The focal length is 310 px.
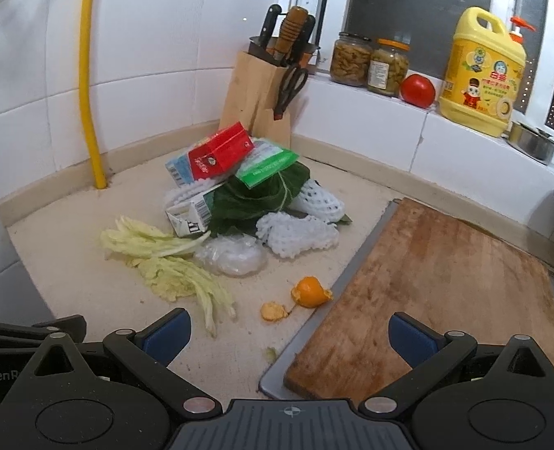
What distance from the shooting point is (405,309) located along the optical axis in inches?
11.08

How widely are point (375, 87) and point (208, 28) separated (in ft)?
1.219

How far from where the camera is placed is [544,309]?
0.290 metres

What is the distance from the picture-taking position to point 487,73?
0.394 meters

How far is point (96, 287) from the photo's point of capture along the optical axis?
11.25 inches

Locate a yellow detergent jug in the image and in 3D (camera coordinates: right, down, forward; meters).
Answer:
(482,77), at (0.349, -0.265, 0.400)

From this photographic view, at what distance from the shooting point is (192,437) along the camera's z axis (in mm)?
43

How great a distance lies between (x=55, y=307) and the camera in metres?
0.252

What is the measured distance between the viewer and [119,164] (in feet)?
1.677

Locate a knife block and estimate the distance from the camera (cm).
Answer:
(260, 89), 53.0 cm

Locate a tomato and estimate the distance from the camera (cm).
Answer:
(417, 91), 50.4 cm

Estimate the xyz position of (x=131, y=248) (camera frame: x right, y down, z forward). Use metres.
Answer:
(-0.160, 0.023, 0.311)

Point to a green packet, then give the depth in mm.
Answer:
(268, 165), 349 mm

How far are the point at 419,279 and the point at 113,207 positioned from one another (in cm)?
43.0

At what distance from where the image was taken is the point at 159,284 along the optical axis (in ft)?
0.975

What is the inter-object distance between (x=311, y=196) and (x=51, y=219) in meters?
0.383

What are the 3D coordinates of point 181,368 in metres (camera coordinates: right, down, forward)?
(-0.080, 0.116, 0.225)

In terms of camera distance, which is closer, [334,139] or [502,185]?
[502,185]

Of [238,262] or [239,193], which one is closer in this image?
[238,262]

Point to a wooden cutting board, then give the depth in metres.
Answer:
(436, 290), 0.308 metres

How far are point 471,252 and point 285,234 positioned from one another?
0.911 ft

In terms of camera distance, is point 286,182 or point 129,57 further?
point 129,57

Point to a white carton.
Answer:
(190, 216)
